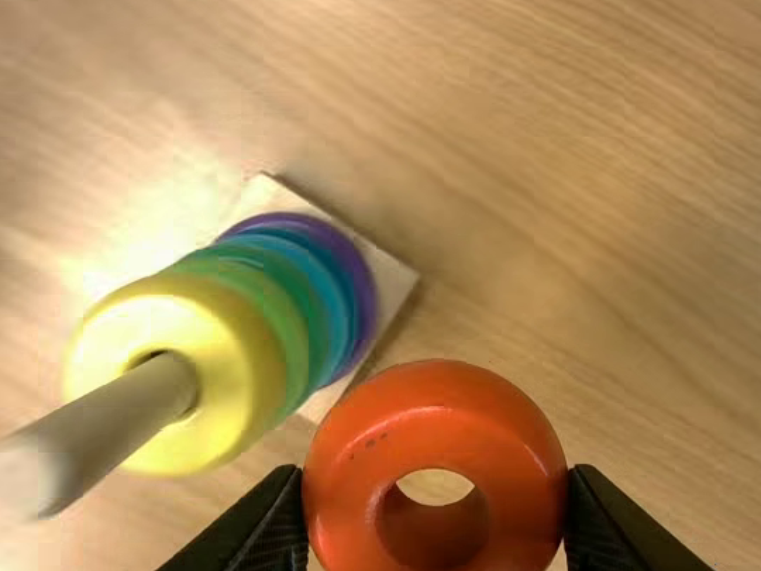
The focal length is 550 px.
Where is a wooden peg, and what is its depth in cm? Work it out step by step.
Position in the image: (113, 410)
Endpoints: (76, 400), (113, 468)
Size in the image = sqrt((113 - 76)^2 + (468 - 400)^2) = 77 px
Physical size: about 1.4 cm
Distance from the camera = focal length * physical size / size in the image = 550 * 1.4 / 77 = 10.0 cm
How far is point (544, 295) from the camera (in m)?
0.267
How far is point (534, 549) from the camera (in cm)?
8.5
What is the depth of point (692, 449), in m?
0.281
